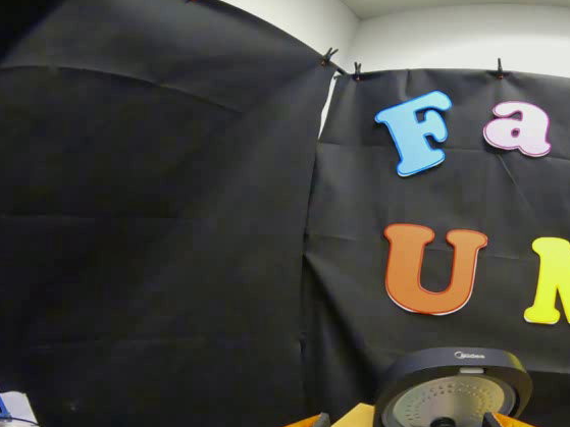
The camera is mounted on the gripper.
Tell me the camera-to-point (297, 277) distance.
106 centimeters.
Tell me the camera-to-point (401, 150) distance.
104 centimeters.
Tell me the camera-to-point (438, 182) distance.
95 centimeters.
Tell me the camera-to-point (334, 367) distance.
95 centimeters.
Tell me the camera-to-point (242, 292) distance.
93 centimeters.
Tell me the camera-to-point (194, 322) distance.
82 centimeters.
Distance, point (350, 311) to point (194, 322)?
48 centimeters.
